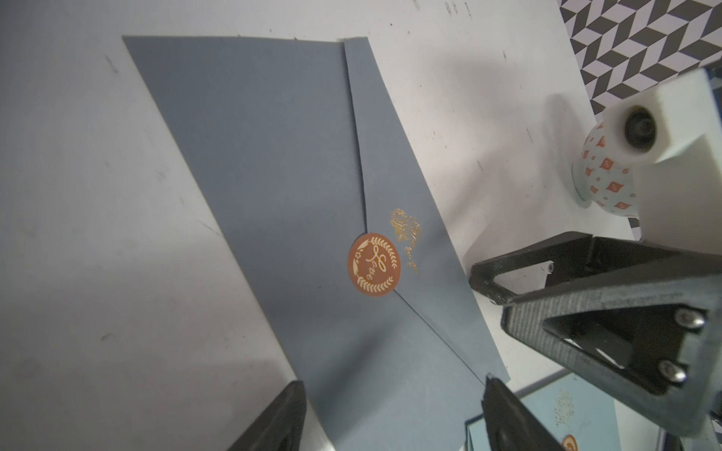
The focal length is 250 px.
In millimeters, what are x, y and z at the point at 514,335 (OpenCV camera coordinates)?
(61, 40, 116)

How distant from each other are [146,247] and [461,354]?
0.528 ft

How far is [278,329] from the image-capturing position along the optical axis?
0.345ft

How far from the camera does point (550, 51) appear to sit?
1.064ft

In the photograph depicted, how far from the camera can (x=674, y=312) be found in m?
0.10

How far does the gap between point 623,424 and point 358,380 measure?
1.103ft

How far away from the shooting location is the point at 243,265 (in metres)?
0.10

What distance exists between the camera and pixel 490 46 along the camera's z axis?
243mm

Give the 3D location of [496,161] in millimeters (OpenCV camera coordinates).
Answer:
(96, -64, 214)

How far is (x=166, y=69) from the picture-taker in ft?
0.32

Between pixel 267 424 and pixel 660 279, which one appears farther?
pixel 660 279

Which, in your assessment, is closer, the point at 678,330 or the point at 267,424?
the point at 267,424

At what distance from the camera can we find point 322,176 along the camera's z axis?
0.416ft

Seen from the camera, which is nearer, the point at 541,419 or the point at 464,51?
the point at 541,419

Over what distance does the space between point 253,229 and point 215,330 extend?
39mm

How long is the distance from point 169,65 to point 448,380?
0.19m

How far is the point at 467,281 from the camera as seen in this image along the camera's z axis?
6.72 inches

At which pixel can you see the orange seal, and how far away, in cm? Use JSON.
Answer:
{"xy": [374, 265], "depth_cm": 13.5}
